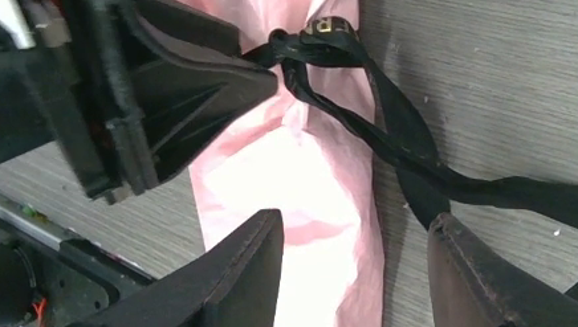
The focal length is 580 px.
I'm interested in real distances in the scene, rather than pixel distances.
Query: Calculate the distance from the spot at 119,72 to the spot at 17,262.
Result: 321 millimeters
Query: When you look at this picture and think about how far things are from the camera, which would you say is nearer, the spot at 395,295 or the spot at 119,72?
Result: the spot at 119,72
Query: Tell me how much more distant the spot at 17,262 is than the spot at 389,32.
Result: 157 millimeters
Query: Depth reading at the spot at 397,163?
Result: 300 millimeters
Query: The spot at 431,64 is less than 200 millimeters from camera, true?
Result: no
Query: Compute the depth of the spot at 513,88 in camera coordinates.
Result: 273 millimeters
